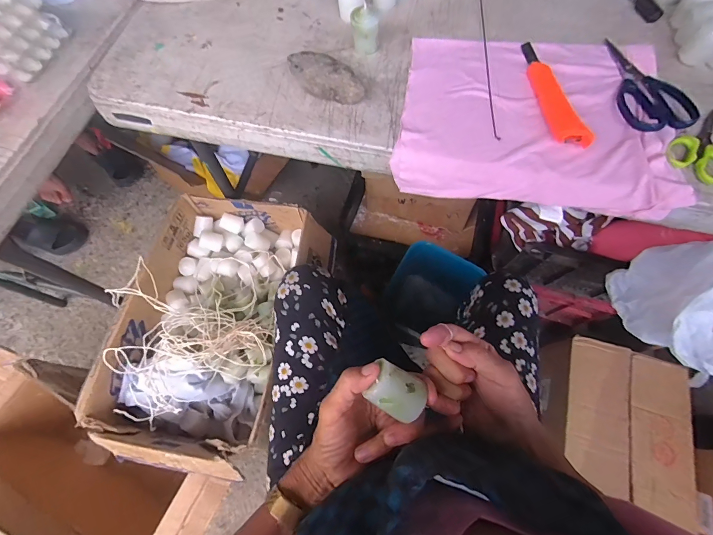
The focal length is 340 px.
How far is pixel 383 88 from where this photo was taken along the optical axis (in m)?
0.452

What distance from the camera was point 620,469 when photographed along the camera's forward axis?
0.722 metres

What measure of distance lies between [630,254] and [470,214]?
0.342 meters

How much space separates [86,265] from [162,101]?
98.6 centimetres

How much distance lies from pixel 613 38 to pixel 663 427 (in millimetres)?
792

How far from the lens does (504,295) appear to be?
492 millimetres

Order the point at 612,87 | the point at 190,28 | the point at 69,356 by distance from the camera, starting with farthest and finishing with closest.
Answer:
the point at 69,356 → the point at 190,28 → the point at 612,87

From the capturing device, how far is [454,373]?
0.979 feet

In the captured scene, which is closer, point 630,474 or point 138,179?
point 630,474

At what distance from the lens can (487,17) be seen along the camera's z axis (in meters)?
0.505

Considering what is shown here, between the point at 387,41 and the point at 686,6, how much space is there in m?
0.440

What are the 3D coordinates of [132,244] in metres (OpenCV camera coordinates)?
(-0.765, -0.079, 1.173)

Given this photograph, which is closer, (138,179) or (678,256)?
(678,256)

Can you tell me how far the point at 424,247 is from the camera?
29.91 inches

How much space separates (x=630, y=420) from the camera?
0.765m

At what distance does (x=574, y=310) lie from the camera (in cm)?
86.3

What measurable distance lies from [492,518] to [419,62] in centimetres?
49.6

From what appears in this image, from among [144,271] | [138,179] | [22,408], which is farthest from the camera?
[138,179]

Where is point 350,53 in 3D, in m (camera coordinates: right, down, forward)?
(-0.009, -0.297, 0.477)

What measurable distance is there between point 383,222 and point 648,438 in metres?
0.778

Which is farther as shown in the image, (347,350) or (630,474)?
(630,474)

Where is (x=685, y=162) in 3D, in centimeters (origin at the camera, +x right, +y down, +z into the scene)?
(37.7, -11.9, 39.3)

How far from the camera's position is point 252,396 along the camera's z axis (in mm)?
648
